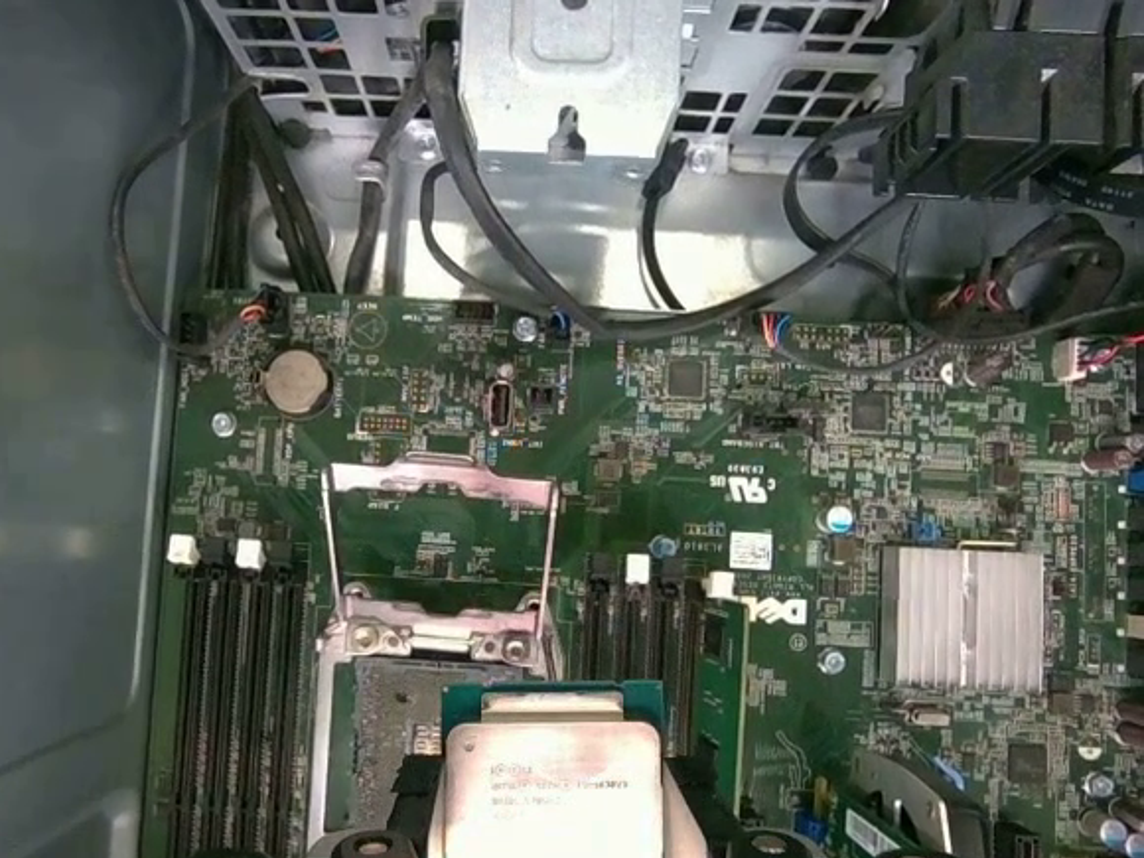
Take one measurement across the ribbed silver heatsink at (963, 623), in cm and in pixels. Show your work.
Physical size: about 4.1 cm
Edges: (962, 687), (966, 551)
Size in the image = sqrt((966 - 962)^2 + (687 - 551)^2) = 136 px
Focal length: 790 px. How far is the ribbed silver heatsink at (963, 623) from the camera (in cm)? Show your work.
Depth = focal length * physical size / size in the image = 790 * 4.1 / 136 = 23.8 cm
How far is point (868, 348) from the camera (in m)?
0.247
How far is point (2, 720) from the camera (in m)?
0.179
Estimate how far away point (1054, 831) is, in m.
0.236
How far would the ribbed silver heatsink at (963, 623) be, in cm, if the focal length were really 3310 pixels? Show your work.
Depth = focal length * physical size / size in the image = 3310 * 4.1 / 136 = 99.8 cm
